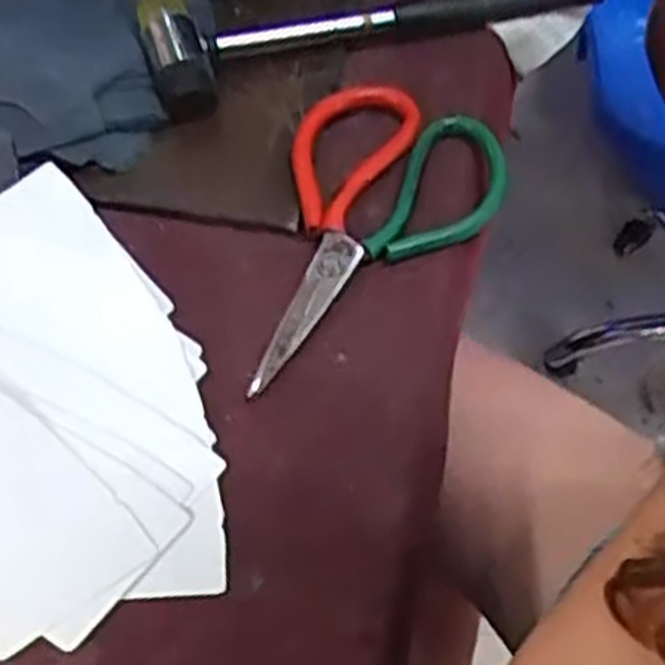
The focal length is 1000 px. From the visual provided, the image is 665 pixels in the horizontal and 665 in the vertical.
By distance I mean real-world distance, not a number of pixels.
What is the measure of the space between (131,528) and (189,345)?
0.090 metres

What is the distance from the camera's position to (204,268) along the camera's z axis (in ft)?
1.610

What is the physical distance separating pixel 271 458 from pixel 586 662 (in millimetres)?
171

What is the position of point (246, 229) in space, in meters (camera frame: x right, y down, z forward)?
(-0.043, -0.051, 0.504)

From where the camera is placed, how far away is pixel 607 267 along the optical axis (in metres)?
1.353

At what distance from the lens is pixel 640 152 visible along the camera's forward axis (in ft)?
4.257

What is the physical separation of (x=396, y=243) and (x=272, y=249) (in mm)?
61

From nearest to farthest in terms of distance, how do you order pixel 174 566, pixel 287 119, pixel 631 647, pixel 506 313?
pixel 631 647 < pixel 174 566 < pixel 287 119 < pixel 506 313

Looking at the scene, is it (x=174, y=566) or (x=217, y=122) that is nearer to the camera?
(x=174, y=566)

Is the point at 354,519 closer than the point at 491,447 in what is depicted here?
Yes

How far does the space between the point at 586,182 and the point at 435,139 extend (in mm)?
765

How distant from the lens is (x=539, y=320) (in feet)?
4.297

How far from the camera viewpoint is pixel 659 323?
1202 mm

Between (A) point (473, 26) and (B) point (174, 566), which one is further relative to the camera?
(A) point (473, 26)

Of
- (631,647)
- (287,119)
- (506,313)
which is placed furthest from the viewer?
(506,313)

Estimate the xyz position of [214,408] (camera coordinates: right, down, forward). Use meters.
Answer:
(-0.053, 0.034, 0.456)

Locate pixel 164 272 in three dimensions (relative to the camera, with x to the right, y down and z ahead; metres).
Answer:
(-0.079, -0.028, 0.480)

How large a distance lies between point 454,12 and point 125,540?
355 millimetres

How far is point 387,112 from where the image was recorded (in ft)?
1.790

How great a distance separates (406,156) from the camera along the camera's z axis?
0.535m

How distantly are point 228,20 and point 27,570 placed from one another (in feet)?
1.199

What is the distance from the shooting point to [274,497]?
0.430 m

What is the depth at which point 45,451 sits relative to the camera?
420 millimetres
